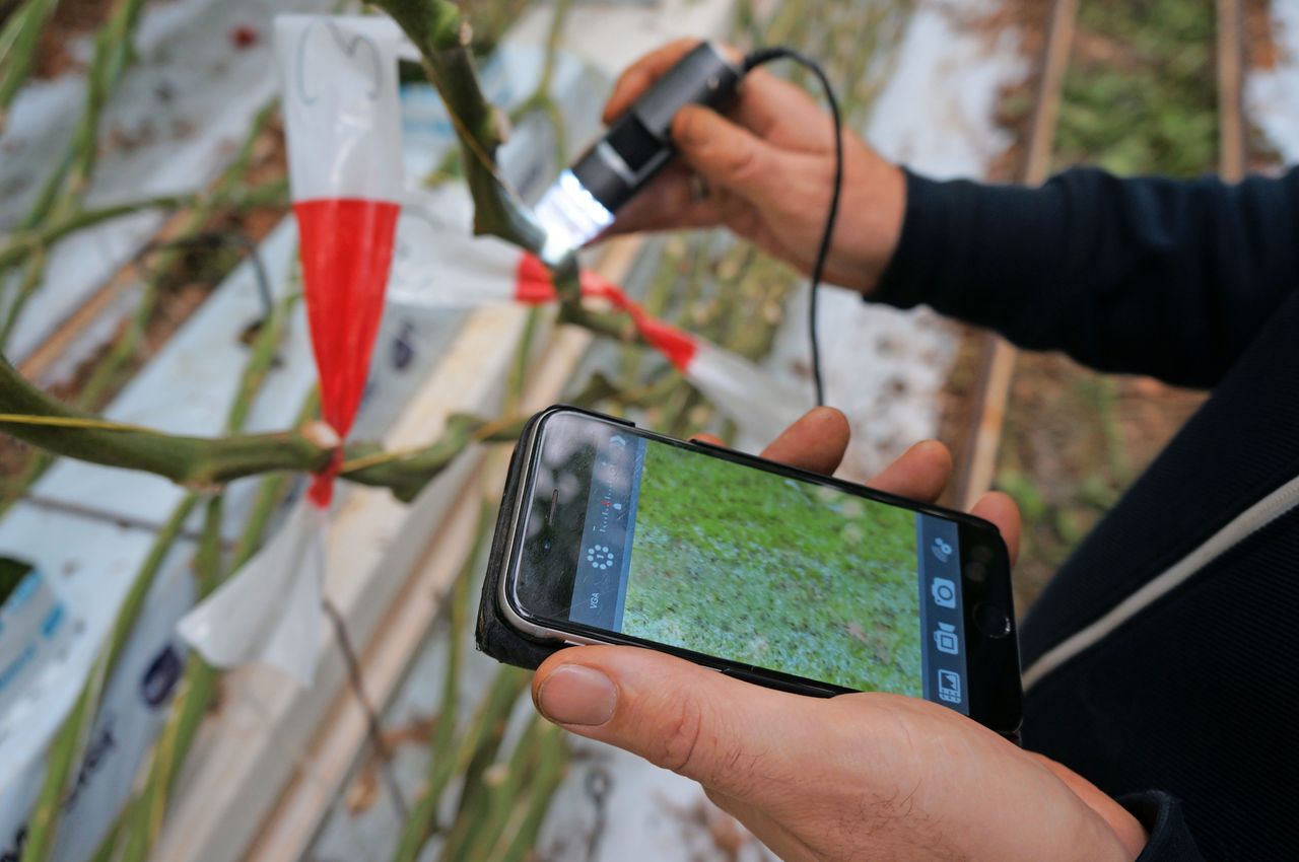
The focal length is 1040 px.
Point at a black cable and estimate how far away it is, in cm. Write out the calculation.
Pixel: (835, 193)
Endpoints: (802, 55), (822, 403)
Apparent size = √((822 - 802)² + (403 - 55)²) = 349 px
Actual size ≈ 12.9 cm
Depth = focal length · actual size / apparent size = 1040 · 12.9 / 349 = 38.4 cm
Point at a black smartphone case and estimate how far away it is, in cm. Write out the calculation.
Pixel: (541, 649)
Endpoints: (490, 564), (1020, 742)
Apparent size = √((1020 - 490)² + (742 - 564)²) = 559 px
Actual size ≈ 13.5 cm
Depth = focal length · actual size / apparent size = 1040 · 13.5 / 559 = 25.1 cm
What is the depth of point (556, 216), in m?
0.36
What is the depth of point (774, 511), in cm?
29.7
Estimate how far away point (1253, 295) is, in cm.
38.1
